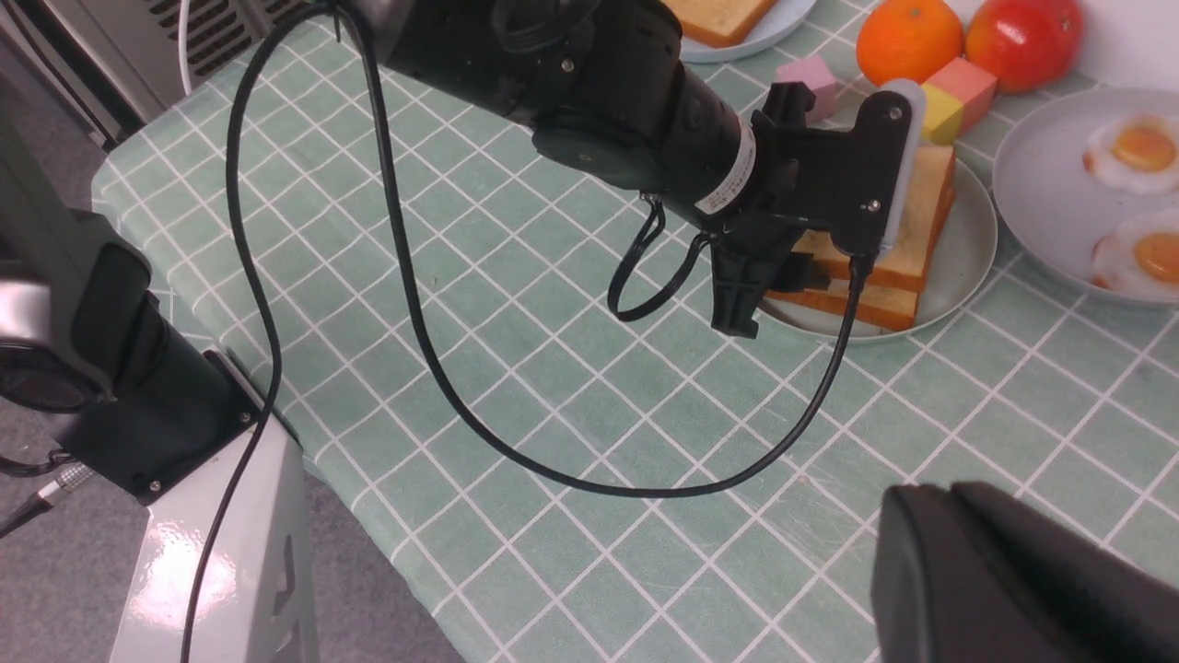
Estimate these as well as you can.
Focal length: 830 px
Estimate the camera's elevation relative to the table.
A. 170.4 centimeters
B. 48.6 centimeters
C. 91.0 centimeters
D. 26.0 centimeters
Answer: B. 48.6 centimeters
